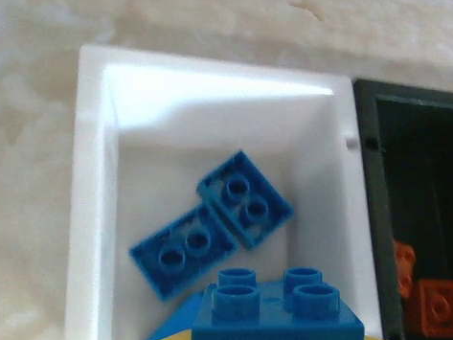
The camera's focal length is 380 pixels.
If a scanner swept across the photo starting from its right edge, which would it reach first, the smooth-sided blue block near (250, 205) or the orange-brown lego near (435, 313)? Answer: The orange-brown lego
If a sheet were pulled sideways across the picture so it covered the orange-brown lego near (435, 313) before the smooth-sided blue block near (250, 205), which side would it come from, right or left? Answer: Right
With scissors working down from the picture's top, which of the orange-brown lego near (435, 313) or the smooth-sided blue block near (250, 205) do they reach first? Answer: The smooth-sided blue block
Cutting away the image from the top down, is the smooth-sided blue block near (250, 205) gone before the orange-brown lego near (435, 313)? Answer: Yes
